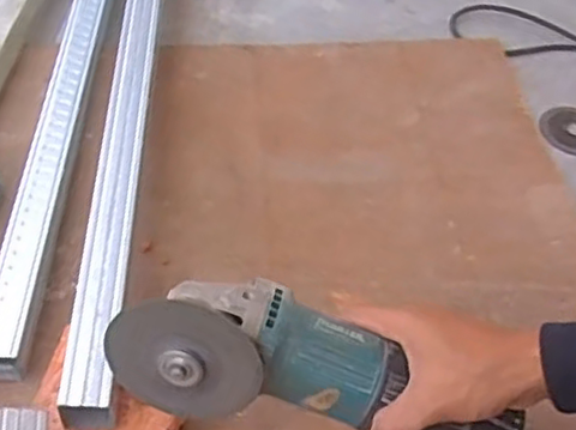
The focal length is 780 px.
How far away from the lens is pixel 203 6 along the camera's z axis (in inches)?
38.35

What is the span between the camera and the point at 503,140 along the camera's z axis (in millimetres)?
840

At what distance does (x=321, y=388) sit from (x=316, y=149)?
1.169ft

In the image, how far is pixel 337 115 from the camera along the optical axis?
84.8 cm

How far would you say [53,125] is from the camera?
745 millimetres

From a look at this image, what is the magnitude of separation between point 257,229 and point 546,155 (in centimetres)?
32.5

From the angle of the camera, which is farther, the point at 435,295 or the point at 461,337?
the point at 435,295

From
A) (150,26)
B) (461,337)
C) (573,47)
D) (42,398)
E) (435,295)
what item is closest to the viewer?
(461,337)

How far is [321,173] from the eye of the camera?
0.791 m

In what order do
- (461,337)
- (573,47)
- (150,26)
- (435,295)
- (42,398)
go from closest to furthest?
(461,337)
(42,398)
(435,295)
(150,26)
(573,47)

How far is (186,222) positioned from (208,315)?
0.884ft

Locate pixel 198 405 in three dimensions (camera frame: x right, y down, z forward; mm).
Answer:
(-58, 124, 504)

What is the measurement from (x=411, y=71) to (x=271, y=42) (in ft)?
0.568

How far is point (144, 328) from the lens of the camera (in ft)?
1.559

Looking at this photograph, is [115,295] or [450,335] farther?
[115,295]

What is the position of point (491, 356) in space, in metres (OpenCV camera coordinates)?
(0.123, 0.086, 0.480)

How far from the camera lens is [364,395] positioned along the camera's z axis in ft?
1.640

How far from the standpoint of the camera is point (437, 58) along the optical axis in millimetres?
942

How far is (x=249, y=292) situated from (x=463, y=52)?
0.557m

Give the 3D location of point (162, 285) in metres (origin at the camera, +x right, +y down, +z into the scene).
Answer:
(-0.111, 0.063, 0.685)

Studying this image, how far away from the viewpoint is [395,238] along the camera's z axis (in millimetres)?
734

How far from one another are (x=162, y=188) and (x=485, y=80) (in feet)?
1.316

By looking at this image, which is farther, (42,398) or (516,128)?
(516,128)
